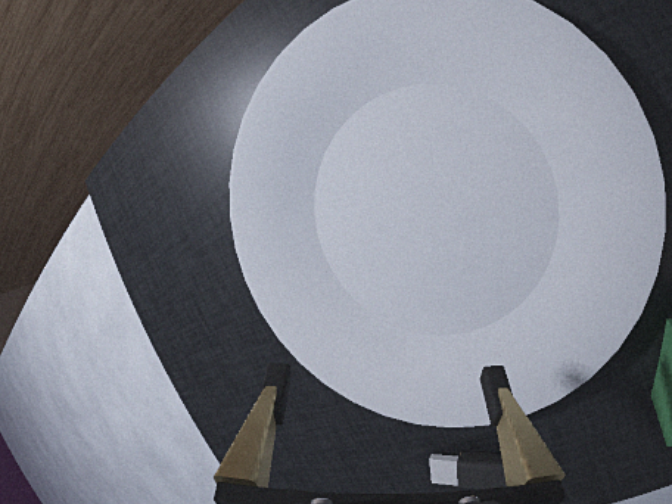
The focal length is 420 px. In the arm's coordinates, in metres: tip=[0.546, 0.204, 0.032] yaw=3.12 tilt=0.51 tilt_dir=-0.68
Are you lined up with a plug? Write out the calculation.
Plug: at (469, 470)
Going straight down, the gripper lands at: (451, 287)
Gap right in the image ≈ 0.027 m
Gap up in the image ≈ -0.111 m
Image right, in the arm's axes = (cos(yaw), sin(yaw)) = (cos(3.12), sin(3.12)) = (-1.000, 0.022)
Image up, in the arm's axes = (-sin(yaw), cos(yaw)) = (-0.022, -1.000)
Move = gap right × image right + gap up × image up = 0.027 × (-1.000, 0.022) + (-0.111) × (-0.022, -1.000) = (-0.025, 0.112) m
New position = tip + move = (0.546, 0.204) + (-0.025, 0.112) = (0.521, 0.316) m
Length of the move = √((-0.025)² + 0.112²) = 0.115 m
Lined up (within 0.02 m)? 0.115 ≥ 0.02, so no
